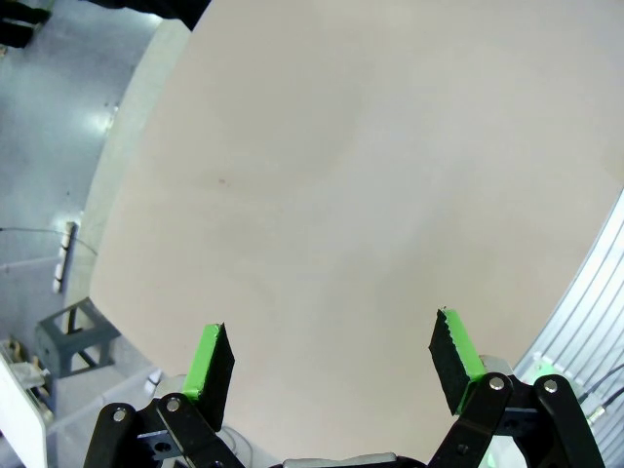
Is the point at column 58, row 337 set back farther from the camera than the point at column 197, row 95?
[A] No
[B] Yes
[B] Yes

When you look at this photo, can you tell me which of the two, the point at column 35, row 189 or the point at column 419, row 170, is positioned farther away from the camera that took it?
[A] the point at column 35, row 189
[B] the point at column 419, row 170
[A] the point at column 35, row 189

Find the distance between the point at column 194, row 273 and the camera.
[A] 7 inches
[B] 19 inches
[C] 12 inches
[B] 19 inches

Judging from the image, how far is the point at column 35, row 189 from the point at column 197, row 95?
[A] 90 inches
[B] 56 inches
[A] 90 inches

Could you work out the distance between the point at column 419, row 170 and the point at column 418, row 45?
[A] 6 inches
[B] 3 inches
[A] 6 inches

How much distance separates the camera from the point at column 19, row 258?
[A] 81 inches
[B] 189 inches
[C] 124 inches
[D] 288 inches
[A] 81 inches

